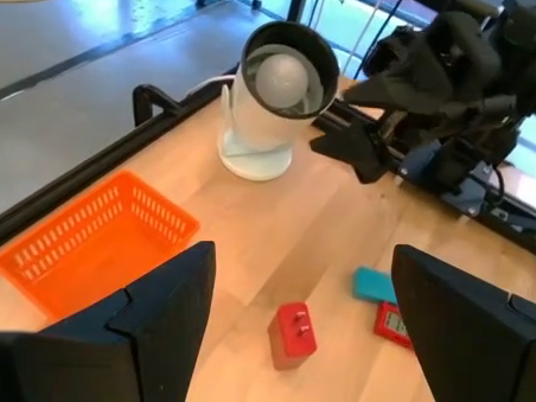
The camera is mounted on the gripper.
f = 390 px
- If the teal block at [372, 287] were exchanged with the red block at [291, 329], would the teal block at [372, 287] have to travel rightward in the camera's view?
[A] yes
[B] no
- B
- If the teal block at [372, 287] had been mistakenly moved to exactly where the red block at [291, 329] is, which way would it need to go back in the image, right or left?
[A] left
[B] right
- B
